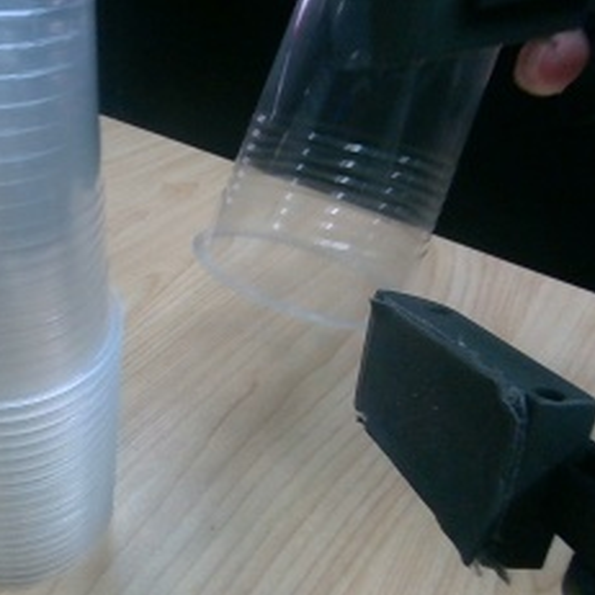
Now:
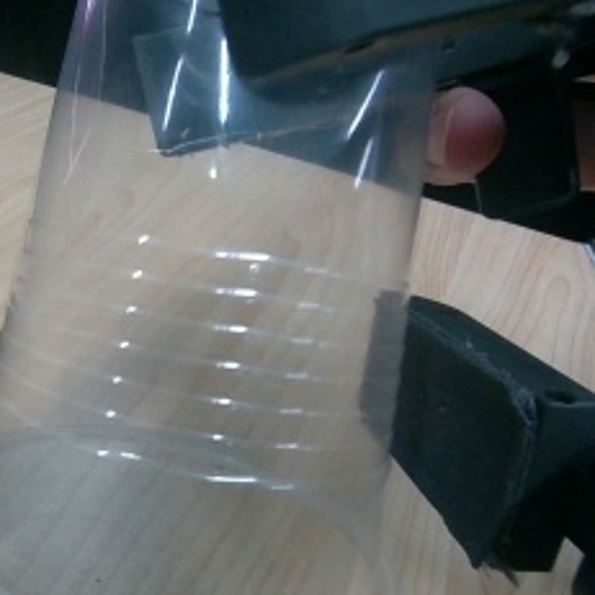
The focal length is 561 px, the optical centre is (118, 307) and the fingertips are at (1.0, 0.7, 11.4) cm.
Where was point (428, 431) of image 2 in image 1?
[504, 392]
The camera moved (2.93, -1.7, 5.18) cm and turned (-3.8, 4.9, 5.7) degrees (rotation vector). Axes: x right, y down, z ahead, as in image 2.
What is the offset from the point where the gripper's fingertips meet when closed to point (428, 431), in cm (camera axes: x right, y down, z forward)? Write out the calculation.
Match in image 1: (504, 392)
Lens distortion: small
Without the rotation = (504, 392) rotated by (3.8, -4.9, -5.7) degrees = (440, 317)
Parallax in y = 317 - 431 = -114 px
Pixels from centre = 317 - 307 = 10 px
Depth = (focal length · move down - pixels from centre · move ahead) / parallax = (561 · (-1.7) - 10 · 5.18) / (-114) = (-953.7 - 51.8) / (-114) = -1005.5 / (-114) = 8.8 cm
Right of the camera = (x - centre x) · depth / focal length = (428 - 118) · 8.8 / 561 = 4.9 cm
Down from the camera = (y - centre y) · depth / focal length = (431 - 307) · 8.8 / 561 = 1.9 cm
Offset = (right, down, depth) - fingertips = (4.9, 1.9, 8.8) - (1.0, 0.7, 11.4) = (3.9, 1.2, -2.6) cm
Between the fingers? maybe
